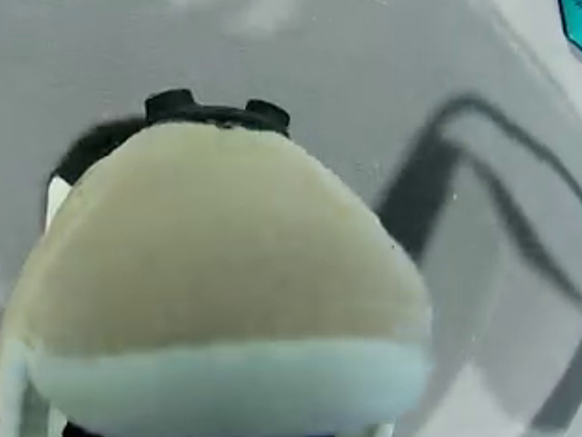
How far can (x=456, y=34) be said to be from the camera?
0.571 feet

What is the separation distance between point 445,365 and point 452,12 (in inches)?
7.12

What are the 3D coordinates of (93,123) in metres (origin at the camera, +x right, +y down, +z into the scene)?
(-0.067, -0.032, 0.121)

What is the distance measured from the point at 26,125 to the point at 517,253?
251mm

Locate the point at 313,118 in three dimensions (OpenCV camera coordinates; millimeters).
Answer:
(9, -38, 149)

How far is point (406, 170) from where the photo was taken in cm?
16.8

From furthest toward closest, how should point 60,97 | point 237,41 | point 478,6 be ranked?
point 478,6 → point 237,41 → point 60,97

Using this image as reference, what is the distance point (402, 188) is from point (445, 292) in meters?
0.060

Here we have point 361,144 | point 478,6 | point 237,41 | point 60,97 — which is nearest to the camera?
point 60,97

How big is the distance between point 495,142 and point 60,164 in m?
0.204

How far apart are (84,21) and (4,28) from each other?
0.105ft

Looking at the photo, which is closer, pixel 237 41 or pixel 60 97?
pixel 60 97

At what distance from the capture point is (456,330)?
0.192 meters

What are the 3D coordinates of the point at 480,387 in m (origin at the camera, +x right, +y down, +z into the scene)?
(0.124, 0.106, 0.211)

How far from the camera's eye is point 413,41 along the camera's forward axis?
0.164m

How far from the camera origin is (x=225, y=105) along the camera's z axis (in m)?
0.137

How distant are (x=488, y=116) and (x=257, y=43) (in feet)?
0.418

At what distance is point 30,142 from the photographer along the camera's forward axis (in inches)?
4.46

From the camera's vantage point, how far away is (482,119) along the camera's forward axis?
18.3 centimetres

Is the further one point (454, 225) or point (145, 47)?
point (454, 225)

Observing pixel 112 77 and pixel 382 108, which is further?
pixel 382 108

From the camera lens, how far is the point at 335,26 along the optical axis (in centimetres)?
14.9

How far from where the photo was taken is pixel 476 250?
19.0cm
